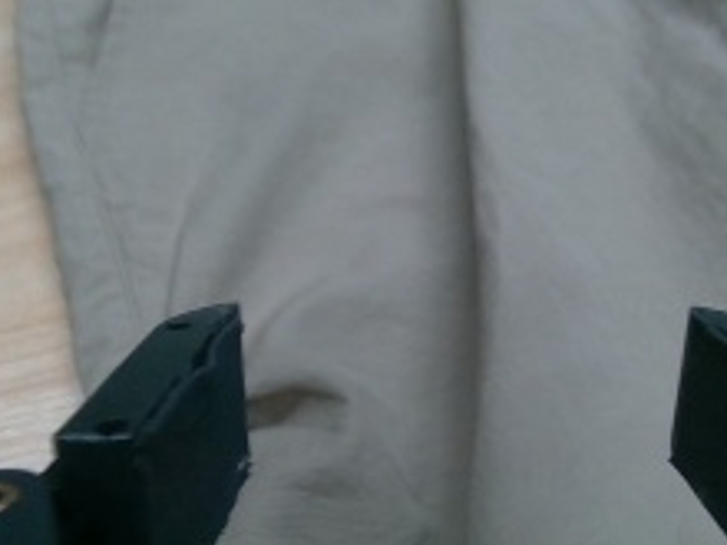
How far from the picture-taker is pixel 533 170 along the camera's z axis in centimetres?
22.1

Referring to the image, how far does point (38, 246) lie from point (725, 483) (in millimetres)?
177

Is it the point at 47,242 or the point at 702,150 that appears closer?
the point at 47,242

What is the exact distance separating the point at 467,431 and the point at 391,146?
3.75 inches

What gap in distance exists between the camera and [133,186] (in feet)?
0.692

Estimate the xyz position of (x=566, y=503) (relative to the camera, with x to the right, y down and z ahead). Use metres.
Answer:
(0.046, 0.053, 0.159)

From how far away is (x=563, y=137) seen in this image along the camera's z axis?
230mm

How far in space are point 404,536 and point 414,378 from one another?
1.65 inches

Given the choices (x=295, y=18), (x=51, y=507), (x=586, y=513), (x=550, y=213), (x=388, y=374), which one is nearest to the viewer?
(x=51, y=507)

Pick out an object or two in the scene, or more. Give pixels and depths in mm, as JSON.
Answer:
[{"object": "cloth", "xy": [460, 447], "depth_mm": 167}]

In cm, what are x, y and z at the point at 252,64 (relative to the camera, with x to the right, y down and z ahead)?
(-3.6, -6.9, 24.4)

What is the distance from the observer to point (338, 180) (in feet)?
0.707

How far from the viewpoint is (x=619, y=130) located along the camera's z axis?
0.233 meters

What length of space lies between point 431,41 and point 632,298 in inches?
4.66

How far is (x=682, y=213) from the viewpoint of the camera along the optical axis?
213 mm

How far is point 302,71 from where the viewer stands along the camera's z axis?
243 millimetres

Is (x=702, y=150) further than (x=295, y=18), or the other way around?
(x=295, y=18)

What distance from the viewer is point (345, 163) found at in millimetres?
220
